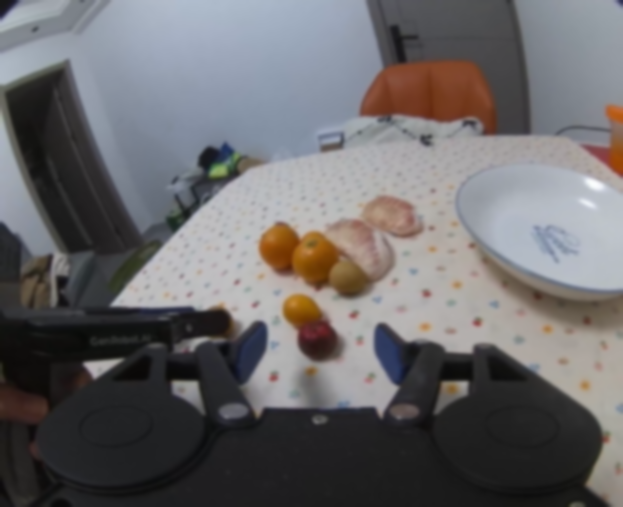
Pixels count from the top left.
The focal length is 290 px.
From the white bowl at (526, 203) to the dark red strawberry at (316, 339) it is 25.2 cm.
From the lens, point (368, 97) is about 91.0 cm away.
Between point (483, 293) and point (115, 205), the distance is 293.1 cm.
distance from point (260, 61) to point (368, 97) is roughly 104.3 cm
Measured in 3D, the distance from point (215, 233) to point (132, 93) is 233.0 cm.
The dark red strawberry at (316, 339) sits 18.0 cm from the camera.
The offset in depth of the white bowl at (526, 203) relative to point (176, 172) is -189.4 cm.
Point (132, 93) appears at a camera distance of 172.9 cm.
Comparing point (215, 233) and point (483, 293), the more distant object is point (215, 233).
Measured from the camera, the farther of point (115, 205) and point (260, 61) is point (115, 205).
